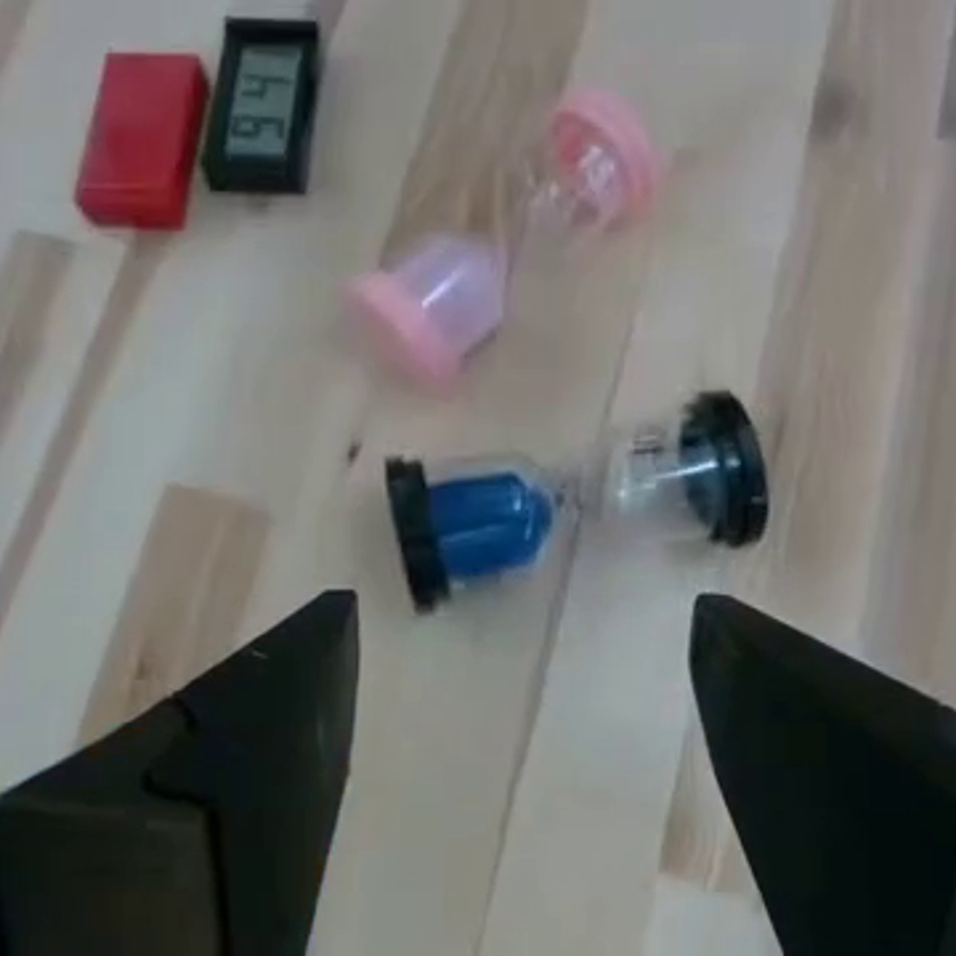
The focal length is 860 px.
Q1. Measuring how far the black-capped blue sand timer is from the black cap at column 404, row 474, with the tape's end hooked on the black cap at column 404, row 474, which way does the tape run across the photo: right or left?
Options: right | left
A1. right

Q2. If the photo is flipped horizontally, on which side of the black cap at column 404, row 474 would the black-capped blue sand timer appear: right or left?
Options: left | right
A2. left

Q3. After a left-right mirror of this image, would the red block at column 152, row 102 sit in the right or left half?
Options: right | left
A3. right

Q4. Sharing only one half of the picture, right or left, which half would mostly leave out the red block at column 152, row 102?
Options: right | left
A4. right

